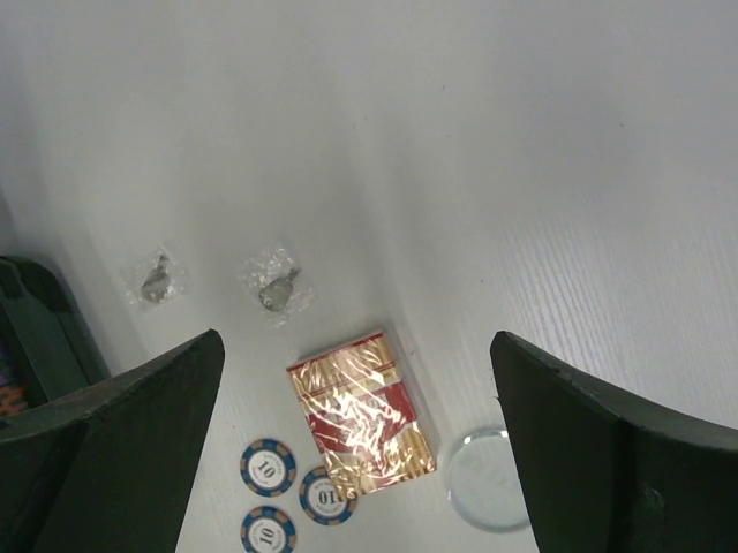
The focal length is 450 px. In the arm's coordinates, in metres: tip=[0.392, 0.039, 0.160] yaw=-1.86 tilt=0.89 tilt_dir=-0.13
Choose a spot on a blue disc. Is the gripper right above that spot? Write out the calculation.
Blue disc: pixel (268, 461)
Going straight down, the gripper lands at: (404, 313)
Offset right in the image ≈ -0.094 m
Offset up in the image ≈ -0.105 m
Image right, in the arm's axes = (cos(yaw), sin(yaw)) = (cos(-1.86), sin(-1.86)) = (-0.285, -0.958)
Image up, in the arm's axes = (-sin(yaw), cos(yaw)) = (0.958, -0.285)
Move = offset right · image right + offset up · image up = -0.094 · (-0.285, -0.958) + (-0.105) · (0.958, -0.285) = (-0.074, 0.120) m
Target = tip + move = (0.392, 0.039) + (-0.074, 0.120) = (0.318, 0.159) m
Length of the move = √((-0.074)² + 0.120²) = 0.141 m
Lined up (within 0.02 m)? 0.141 ≥ 0.02, so no
